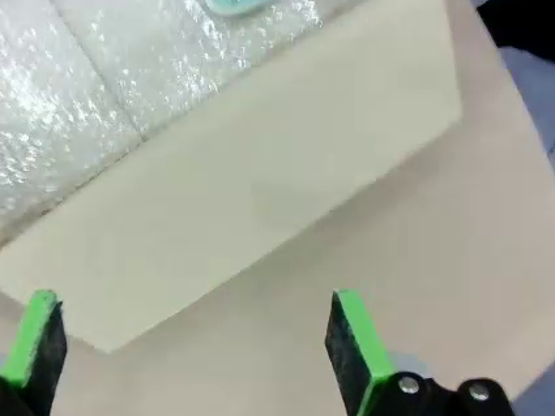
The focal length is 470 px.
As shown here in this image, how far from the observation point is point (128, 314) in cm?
32.2

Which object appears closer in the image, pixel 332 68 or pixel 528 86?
pixel 332 68

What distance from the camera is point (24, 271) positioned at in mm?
258

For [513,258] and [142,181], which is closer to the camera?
[142,181]

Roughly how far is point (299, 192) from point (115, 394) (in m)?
0.241

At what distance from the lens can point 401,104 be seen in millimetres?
313

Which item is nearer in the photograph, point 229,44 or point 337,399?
point 229,44

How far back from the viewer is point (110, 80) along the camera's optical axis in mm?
323

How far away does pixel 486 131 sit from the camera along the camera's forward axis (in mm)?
390

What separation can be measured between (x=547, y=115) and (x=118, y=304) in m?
1.446

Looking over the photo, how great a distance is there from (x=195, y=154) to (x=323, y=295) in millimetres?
184

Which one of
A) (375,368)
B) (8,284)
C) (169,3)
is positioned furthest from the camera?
(169,3)

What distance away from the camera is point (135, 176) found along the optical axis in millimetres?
254

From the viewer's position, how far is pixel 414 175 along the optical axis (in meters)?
0.385

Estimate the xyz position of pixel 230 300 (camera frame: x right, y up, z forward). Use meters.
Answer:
(-0.037, -0.075, 0.377)

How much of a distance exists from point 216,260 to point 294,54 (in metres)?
0.149

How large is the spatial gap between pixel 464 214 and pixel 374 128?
0.146 m

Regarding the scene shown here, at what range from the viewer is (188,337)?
1.239 ft

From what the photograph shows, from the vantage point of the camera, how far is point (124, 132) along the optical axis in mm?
334

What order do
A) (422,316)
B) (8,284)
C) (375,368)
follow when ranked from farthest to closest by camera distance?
(422,316) > (8,284) > (375,368)

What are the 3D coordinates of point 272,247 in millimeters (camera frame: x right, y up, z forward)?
(-4, -28, 341)

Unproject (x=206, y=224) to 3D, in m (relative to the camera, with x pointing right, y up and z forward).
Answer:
(-0.045, -0.011, 0.301)

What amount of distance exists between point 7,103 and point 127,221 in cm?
14.9
